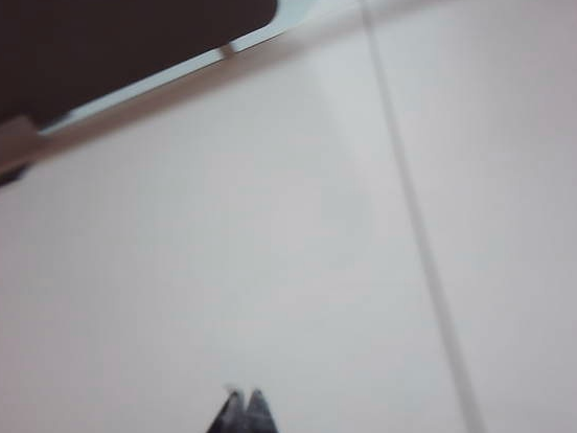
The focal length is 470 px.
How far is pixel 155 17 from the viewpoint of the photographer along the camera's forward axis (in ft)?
2.070

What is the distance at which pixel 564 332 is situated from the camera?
201mm

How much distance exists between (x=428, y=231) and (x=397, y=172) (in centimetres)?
6.6

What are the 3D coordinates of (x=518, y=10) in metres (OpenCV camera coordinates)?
(0.206, -0.184, 0.423)

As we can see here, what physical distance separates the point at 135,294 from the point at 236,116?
0.788 ft

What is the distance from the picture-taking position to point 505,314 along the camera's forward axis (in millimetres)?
218

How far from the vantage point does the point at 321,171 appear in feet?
1.216

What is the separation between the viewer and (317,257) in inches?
11.84

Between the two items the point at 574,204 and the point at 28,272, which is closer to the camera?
the point at 574,204

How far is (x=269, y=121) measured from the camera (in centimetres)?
47.7

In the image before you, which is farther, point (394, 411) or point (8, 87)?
point (8, 87)

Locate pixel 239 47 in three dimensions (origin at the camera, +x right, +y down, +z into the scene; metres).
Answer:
(-0.070, -0.243, 0.684)

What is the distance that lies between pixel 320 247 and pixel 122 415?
15.2cm

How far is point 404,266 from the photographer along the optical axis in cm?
26.5

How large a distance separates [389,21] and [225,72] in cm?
23.6

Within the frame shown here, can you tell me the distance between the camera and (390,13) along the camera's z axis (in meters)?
0.550

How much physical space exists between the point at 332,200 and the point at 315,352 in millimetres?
122

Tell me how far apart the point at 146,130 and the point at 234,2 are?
0.201 metres

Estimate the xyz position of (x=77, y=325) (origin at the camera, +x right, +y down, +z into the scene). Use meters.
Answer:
(-0.158, 0.082, 0.362)

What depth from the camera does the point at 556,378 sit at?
0.620 feet

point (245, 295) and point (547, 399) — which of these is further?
point (245, 295)

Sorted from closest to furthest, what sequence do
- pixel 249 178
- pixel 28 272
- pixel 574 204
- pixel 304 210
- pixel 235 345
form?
pixel 574 204 → pixel 235 345 → pixel 304 210 → pixel 249 178 → pixel 28 272

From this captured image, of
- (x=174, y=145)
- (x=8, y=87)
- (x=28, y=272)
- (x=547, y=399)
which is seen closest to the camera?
(x=547, y=399)
